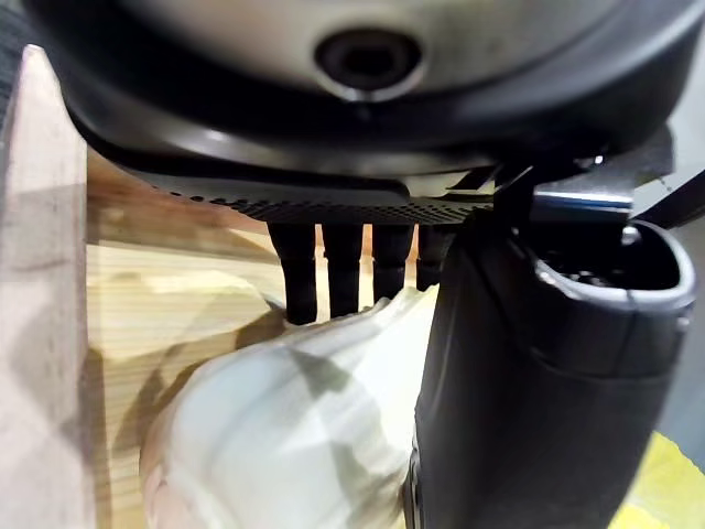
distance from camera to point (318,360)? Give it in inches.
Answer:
Point (318,360) lies at roughly 3.9 in from the camera.
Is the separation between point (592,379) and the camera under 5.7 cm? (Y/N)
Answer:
Y
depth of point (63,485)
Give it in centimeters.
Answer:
From the lens, point (63,485) is about 6.4 cm away.
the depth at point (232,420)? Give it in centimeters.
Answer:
Point (232,420) is at a depth of 8.3 cm.
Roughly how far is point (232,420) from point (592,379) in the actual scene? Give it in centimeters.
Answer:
A straight line from point (232,420) to point (592,379) would be 7.9 cm long.
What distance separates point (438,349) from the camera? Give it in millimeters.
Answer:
Point (438,349) lies at roughly 64 mm from the camera.
